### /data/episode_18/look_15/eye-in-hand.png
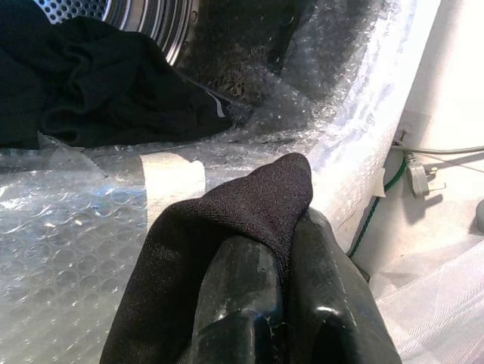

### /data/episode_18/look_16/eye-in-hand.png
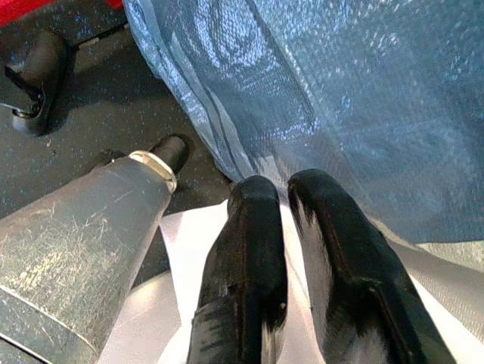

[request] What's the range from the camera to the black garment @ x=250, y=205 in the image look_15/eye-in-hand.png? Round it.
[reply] Estimated at 8 centimeters.
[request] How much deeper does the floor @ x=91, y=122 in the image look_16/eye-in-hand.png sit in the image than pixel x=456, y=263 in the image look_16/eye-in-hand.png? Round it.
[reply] My estimate is 43 centimeters.
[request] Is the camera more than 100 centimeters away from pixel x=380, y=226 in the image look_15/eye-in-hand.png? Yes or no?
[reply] No.
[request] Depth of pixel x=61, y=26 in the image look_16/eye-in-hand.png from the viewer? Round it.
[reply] Roughly 57 centimeters from the viewpoint.
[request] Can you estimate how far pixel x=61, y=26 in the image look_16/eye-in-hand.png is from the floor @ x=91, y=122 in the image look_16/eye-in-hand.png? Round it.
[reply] My estimate is 18 centimeters.
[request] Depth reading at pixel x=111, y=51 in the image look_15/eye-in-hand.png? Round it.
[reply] Approximately 27 centimeters.
